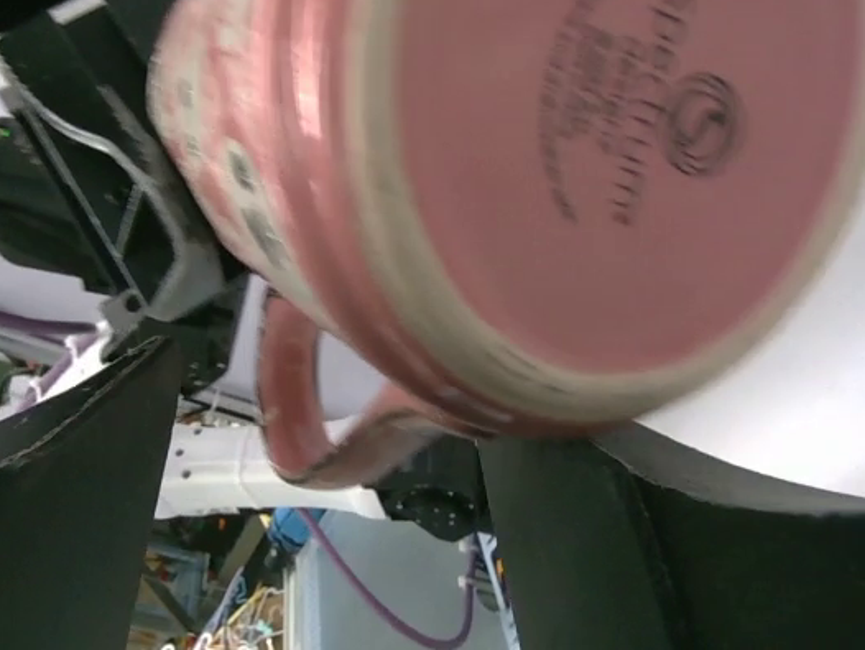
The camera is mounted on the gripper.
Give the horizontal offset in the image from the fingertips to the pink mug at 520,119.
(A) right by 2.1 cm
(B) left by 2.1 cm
(A)
